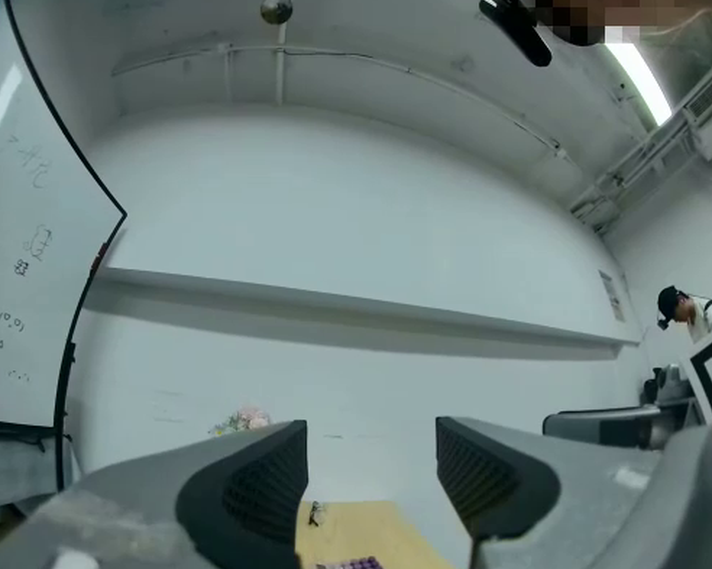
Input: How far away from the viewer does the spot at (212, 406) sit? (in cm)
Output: Approximately 61.7 cm.
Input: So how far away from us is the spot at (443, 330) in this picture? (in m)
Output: Maybe 0.935 m.
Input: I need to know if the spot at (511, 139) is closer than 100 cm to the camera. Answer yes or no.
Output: no
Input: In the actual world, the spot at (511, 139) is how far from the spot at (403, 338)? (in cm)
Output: roughly 188.7 cm
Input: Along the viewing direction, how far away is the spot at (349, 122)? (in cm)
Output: 140.0 cm.
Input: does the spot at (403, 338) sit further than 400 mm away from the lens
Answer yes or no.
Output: yes
